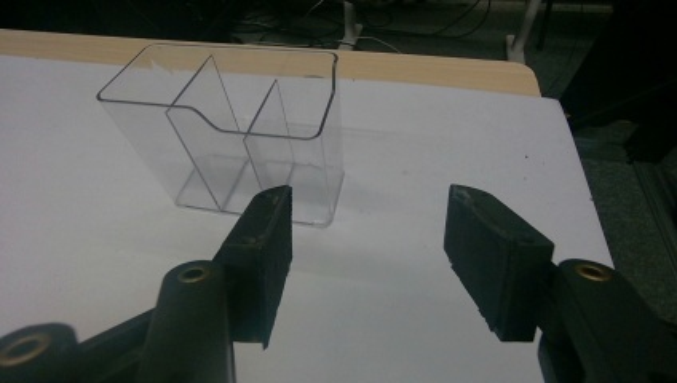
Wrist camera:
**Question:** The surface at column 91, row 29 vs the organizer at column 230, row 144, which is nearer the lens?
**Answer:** the organizer at column 230, row 144

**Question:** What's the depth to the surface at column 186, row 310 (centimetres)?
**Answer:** 5.9 centimetres

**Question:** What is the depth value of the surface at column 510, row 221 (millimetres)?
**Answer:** 78 millimetres

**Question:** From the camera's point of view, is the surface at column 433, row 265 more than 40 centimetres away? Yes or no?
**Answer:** no

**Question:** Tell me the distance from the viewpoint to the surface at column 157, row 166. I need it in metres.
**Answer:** 0.235 metres

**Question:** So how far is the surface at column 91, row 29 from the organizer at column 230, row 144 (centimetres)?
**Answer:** 152.4 centimetres

